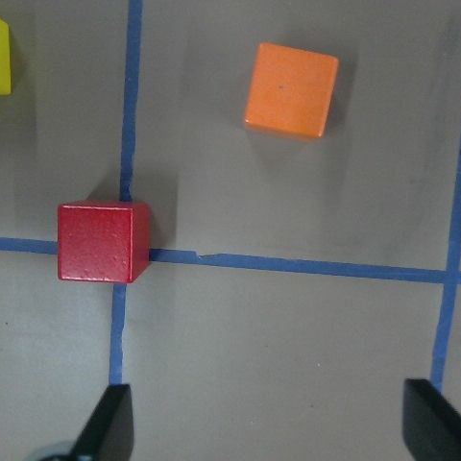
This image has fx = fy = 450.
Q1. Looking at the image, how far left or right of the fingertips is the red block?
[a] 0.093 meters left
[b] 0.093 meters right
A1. [a]

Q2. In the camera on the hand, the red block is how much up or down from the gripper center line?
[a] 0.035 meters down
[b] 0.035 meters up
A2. [b]

